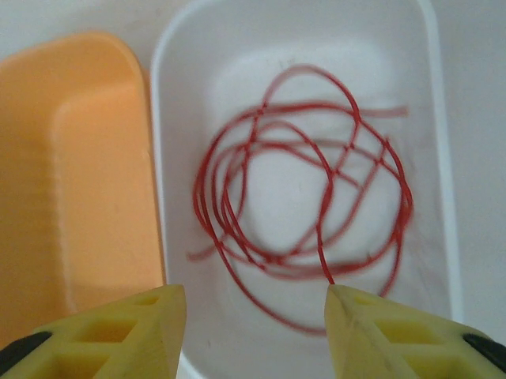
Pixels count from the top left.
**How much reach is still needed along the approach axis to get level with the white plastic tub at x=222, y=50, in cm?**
18.0 centimeters forward.

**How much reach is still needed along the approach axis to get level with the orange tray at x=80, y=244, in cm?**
16.0 centimeters forward.

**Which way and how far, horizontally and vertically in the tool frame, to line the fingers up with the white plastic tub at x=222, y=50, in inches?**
Go 1.0 inches left and 2.4 inches up.

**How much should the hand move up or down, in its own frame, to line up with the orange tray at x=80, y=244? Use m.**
The gripper should go 0.100 meters down.

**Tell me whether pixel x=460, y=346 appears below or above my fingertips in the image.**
Pixel x=460, y=346 appears below the fingertips in the image.

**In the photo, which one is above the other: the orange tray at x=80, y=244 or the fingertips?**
In the photo, the orange tray at x=80, y=244 is above the fingertips.

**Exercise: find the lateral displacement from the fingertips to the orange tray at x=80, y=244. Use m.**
Looks like 0.160 meters left.

